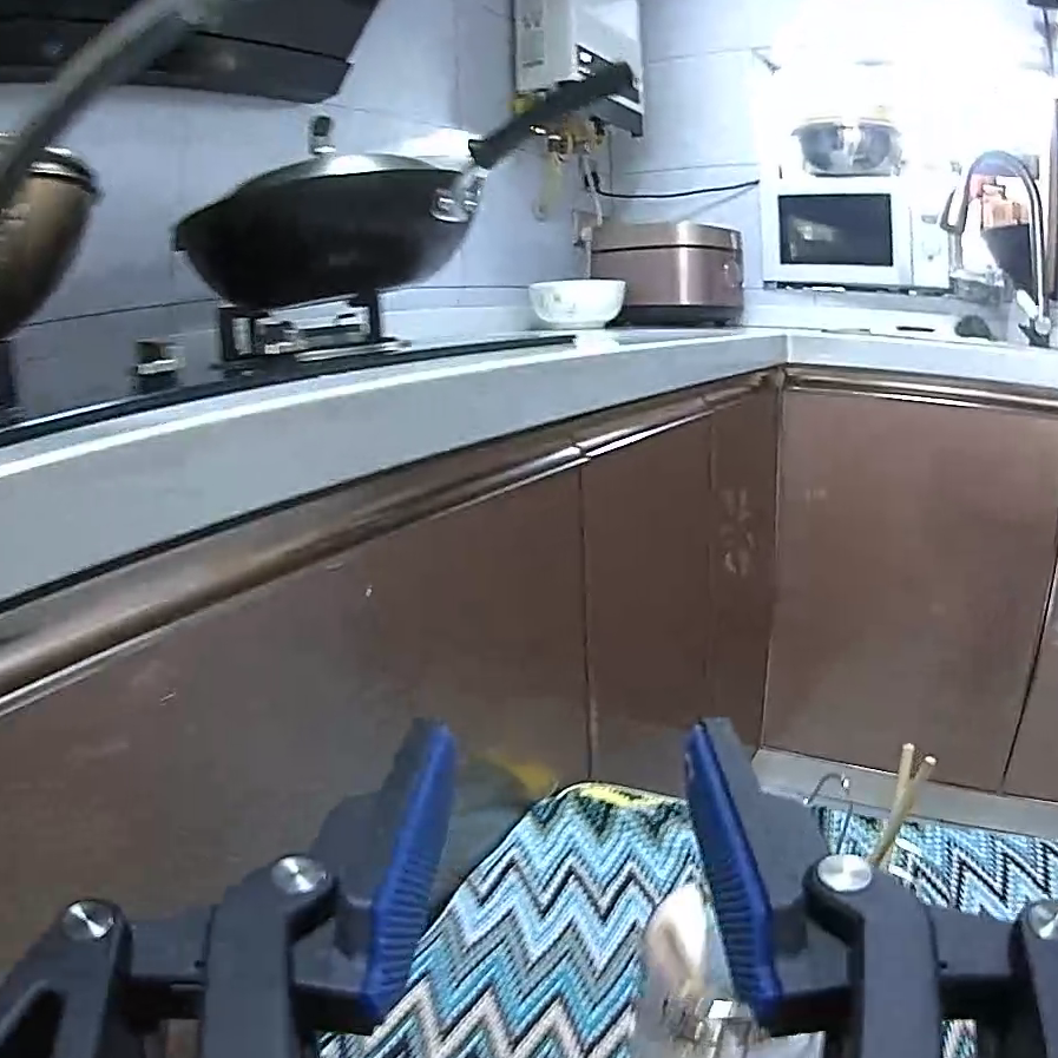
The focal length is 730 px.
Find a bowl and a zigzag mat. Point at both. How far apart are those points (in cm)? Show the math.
Bowl: at (577, 302), depth ≈ 123.5 cm
Zigzag mat: at (512, 1027), depth ≈ 34.6 cm
Offset across the image ≈ 70.7 cm
Depth offset = 123.5 - 34.6 = 88.9 cm
Straight-line distance = √(offset across the image² + depth offset²) = √(70.7² + 88.9²) = 113.6 cm
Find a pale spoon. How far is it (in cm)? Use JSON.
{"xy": [677, 933], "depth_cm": 25.5}
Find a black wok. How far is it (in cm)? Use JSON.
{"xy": [335, 225], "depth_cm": 55.3}
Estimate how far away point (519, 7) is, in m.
1.16
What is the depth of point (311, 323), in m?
0.67
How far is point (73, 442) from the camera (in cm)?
22.1
